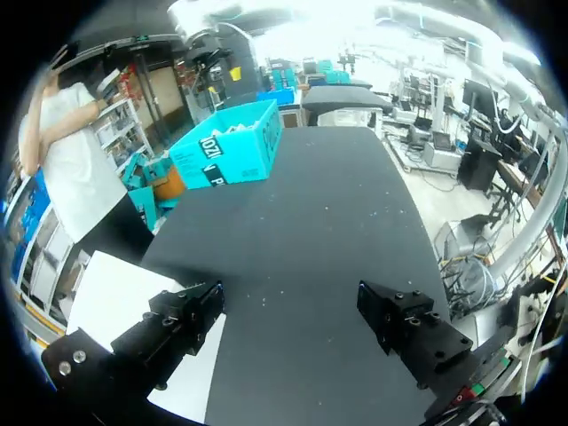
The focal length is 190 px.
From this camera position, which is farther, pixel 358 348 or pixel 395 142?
pixel 395 142

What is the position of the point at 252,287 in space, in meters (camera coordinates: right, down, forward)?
(-0.070, 0.118, 0.305)

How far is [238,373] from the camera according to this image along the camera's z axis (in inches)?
7.97

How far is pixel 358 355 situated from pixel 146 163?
1853 mm

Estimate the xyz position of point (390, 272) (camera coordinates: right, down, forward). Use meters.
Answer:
(0.173, 0.093, 0.288)

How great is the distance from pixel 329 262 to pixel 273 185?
27.0cm

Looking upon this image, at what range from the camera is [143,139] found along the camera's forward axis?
155.1 centimetres

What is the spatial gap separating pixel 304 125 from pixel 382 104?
66.5 centimetres

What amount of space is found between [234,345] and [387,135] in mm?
2839

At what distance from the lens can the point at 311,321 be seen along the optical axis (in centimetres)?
25.5

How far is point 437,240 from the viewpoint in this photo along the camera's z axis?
0.93m

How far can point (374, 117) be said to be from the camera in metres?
1.21

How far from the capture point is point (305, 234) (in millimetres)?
371

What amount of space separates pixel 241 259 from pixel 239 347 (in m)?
0.17

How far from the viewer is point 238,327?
0.26 metres

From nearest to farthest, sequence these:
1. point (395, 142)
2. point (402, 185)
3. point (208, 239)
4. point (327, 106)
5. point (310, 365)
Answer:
point (310, 365) < point (208, 239) < point (402, 185) < point (327, 106) < point (395, 142)

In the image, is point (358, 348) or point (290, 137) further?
point (290, 137)

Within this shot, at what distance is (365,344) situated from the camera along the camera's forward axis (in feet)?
0.71

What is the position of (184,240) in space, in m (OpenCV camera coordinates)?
(-0.265, 0.049, 0.402)

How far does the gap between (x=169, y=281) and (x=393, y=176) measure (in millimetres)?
560

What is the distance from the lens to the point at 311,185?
47.5cm

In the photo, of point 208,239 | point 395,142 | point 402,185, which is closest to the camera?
point 208,239

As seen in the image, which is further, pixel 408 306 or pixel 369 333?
pixel 369 333
